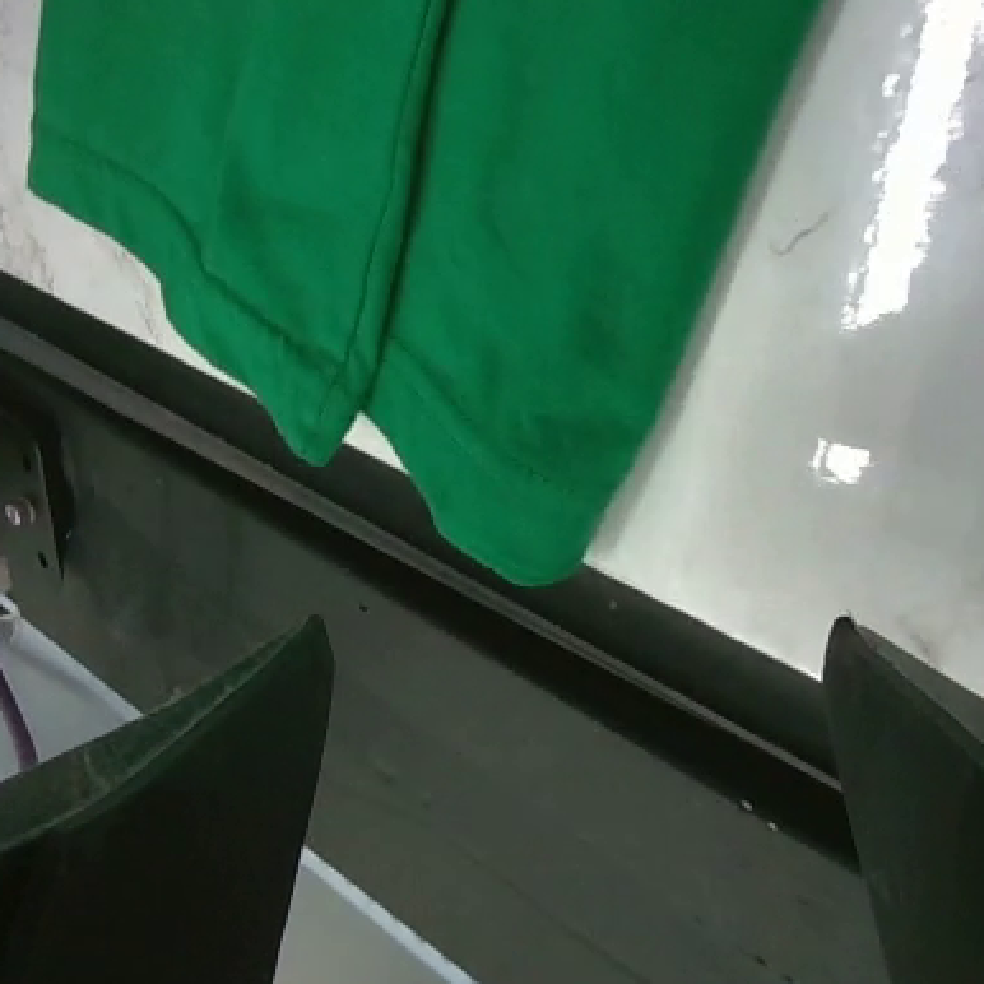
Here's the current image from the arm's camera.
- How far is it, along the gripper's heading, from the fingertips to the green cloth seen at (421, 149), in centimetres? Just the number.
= 9.5
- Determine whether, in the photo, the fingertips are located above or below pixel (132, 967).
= above
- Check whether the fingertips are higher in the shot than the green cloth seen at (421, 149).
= no
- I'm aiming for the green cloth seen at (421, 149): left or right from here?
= left
